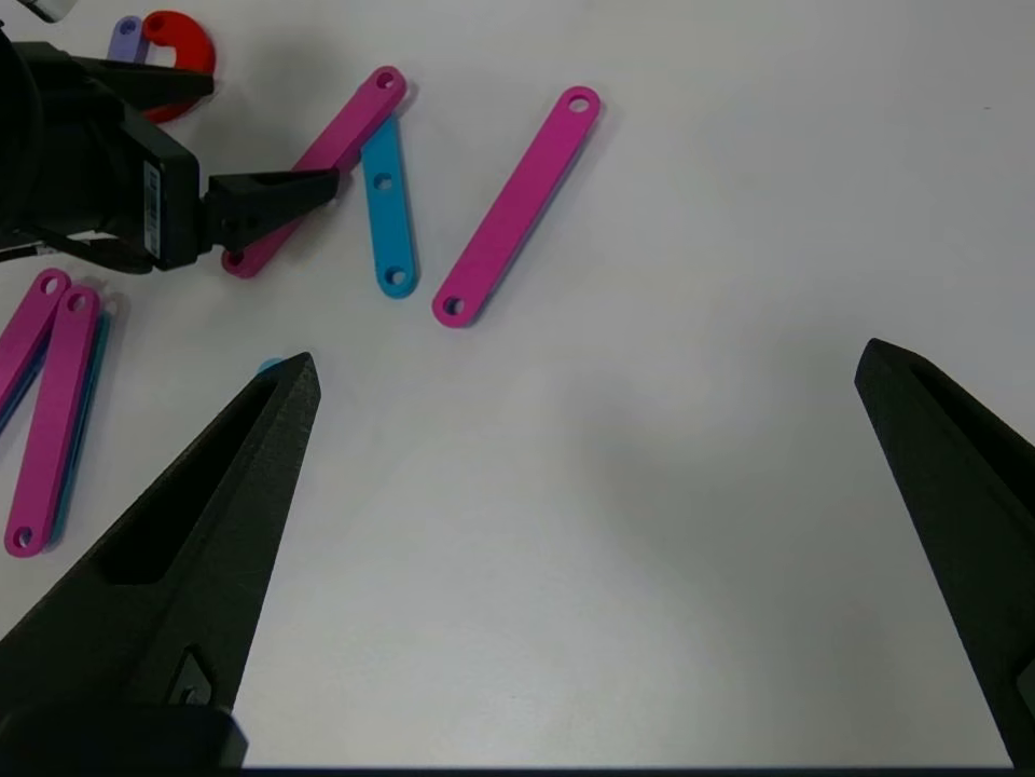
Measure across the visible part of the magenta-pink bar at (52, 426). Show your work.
Real span: about 12.8 cm
Edges: (22, 556), (85, 287)
Apparent span = sqrt((85 - 22)^2 + (556 - 287)^2) = 276 px
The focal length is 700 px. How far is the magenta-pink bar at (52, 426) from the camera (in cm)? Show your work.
Depth = focal length * real span / apparent span = 700 * 12.8 / 276 = 32.5 cm
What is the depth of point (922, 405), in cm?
10.0
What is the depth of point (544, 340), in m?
0.31
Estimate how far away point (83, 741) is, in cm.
6.2
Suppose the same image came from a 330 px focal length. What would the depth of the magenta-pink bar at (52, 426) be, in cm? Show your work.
Depth = focal length * real span / apparent span = 330 * 12.8 / 276 = 15.3 cm
